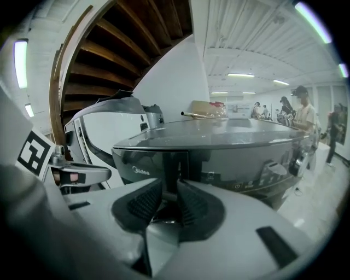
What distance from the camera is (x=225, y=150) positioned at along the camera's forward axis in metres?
0.108

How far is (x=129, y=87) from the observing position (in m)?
1.304

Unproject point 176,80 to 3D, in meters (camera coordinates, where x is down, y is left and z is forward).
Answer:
(-1.063, -0.101, 1.292)

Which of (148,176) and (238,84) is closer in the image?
(148,176)

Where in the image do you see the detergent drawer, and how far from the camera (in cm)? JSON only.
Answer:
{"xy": [145, 167], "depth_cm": 14.3}

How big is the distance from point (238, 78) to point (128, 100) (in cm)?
455.2

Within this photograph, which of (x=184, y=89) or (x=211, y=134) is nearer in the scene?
(x=211, y=134)

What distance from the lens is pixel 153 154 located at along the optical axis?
13.5 centimetres

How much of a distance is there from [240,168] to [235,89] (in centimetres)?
539.5

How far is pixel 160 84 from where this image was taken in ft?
4.363

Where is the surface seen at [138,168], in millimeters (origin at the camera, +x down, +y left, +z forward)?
(54, 61, 148)

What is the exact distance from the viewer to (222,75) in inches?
102.47

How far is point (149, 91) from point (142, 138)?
1523 millimetres

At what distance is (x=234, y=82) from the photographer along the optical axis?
2841mm

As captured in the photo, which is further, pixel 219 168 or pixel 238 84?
pixel 238 84

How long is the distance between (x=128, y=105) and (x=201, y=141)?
49.3 centimetres

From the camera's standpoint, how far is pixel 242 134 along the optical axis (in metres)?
0.141

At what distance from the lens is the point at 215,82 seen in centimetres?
312.7
